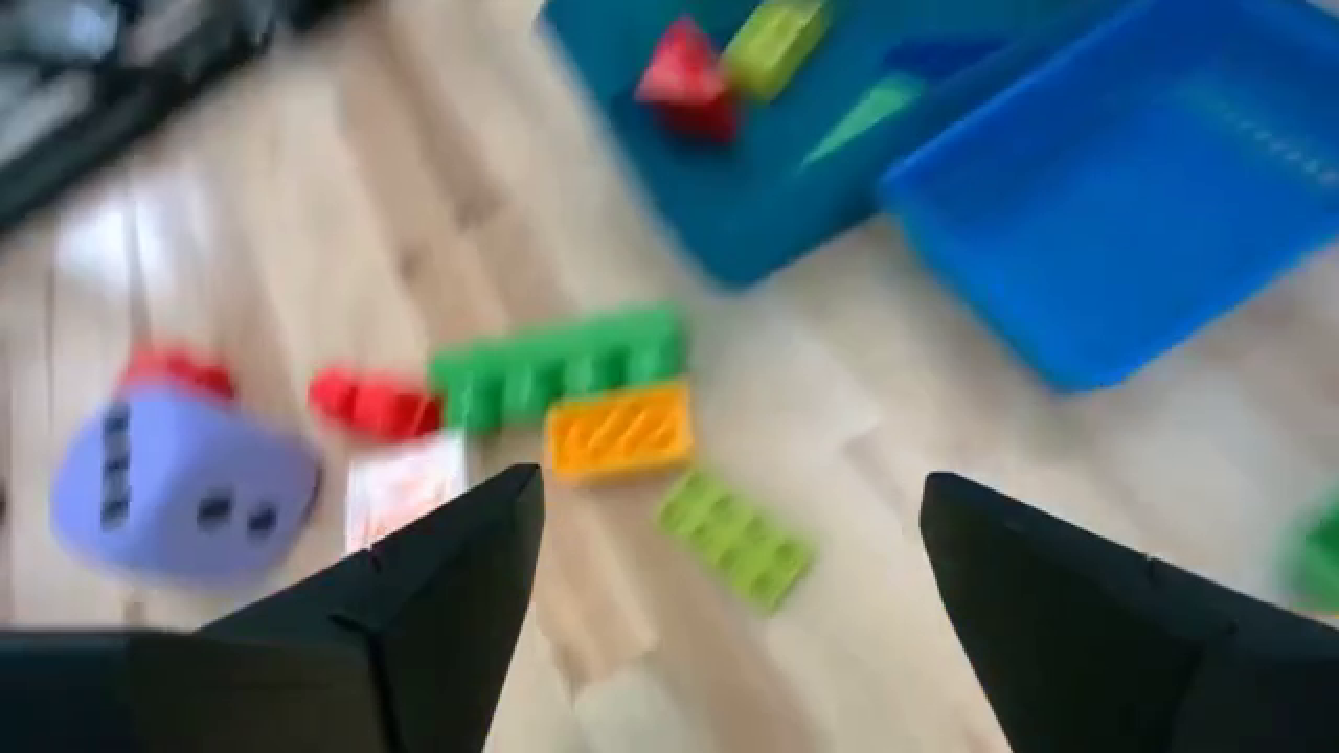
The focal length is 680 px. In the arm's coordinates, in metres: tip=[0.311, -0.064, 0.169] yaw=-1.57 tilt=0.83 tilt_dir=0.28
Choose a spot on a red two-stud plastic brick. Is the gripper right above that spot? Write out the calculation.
Red two-stud plastic brick: pixel (383, 408)
Spot straight below the gripper: (832, 610)
Error right in the image ~ -0.201 m
Error up in the image ~ 0.095 m
Image right, in the arm's axes = (cos(yaw), sin(yaw)) = (cos(-1.57), sin(-1.57)) = (0.001, -1.000)
Image up, in the arm's axes = (-sin(yaw), cos(yaw)) = (1.000, 0.001)
Move = error right * image right + error up * image up = -0.201 * (0.001, -1.000) + 0.095 * (1.000, 0.001) = (0.095, 0.201) m
Goal = tip + move = (0.311, -0.064) + (0.095, 0.201) = (0.406, 0.137) m
Length of the move = sqrt(0.095**2 + 0.201**2) = 0.222 m
Lined up (within 0.02 m)? 0.222 >= 0.02, so no
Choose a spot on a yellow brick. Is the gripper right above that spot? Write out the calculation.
Yellow brick: pixel (775, 42)
Spot straight below the gripper: (832, 610)
Error right in the image ~ 0.001 m
Error up in the image ~ 0.282 m
Image right, in the arm's axes = (cos(yaw), sin(yaw)) = (cos(-1.57), sin(-1.57)) = (0.001, -1.000)
Image up, in the arm's axes = (-sin(yaw), cos(yaw)) = (1.000, 0.001)
Move = error right * image right + error up * image up = 0.001 * (0.001, -1.000) + 0.282 * (1.000, 0.001) = (0.282, -0.001) m
Goal = tip + move = (0.311, -0.064) + (0.282, -0.001) = (0.593, -0.065) m
Length of the move = sqrt(0.282**2 + (-0.001)**2) = 0.282 m
Lined up (within 0.02 m)? 0.282 >= 0.02, so no
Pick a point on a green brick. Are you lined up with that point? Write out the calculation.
Green brick: pixel (498, 377)
Spot straight below the gripper: (832, 610)
Error right in the image ~ -0.146 m
Error up in the image ~ 0.109 m
Image right, in the arm's axes = (cos(yaw), sin(yaw)) = (cos(-1.57), sin(-1.57)) = (0.001, -1.000)
Image up, in the arm's axes = (-sin(yaw), cos(yaw)) = (1.000, 0.001)
Move = error right * image right + error up * image up = -0.146 * (0.001, -1.000) + 0.109 * (1.000, 0.001) = (0.109, 0.146) m
Goal = tip + move = (0.311, -0.064) + (0.109, 0.146) = (0.420, 0.082) m
Length of the move = sqrt(0.109**2 + 0.146**2) = 0.182 m
Lined up (within 0.02 m)? 0.182 >= 0.02, so no
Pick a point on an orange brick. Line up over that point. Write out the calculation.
Orange brick: pixel (620, 431)
Spot straight below the gripper: (832, 610)
Error right in the image ~ -0.084 m
Error up in the image ~ 0.077 m
Image right, in the arm's axes = (cos(yaw), sin(yaw)) = (cos(-1.57), sin(-1.57)) = (0.001, -1.000)
Image up, in the arm's axes = (-sin(yaw), cos(yaw)) = (1.000, 0.001)
Move = error right * image right + error up * image up = -0.084 * (0.001, -1.000) + 0.077 * (1.000, 0.001) = (0.077, 0.084) m
Goal = tip + move = (0.311, -0.064) + (0.077, 0.084) = (0.388, 0.020) m
Length of the move = sqrt(0.077**2 + 0.084**2) = 0.114 m
Lined up to begin with (within 0.02 m)? 0.114 >= 0.02, so no
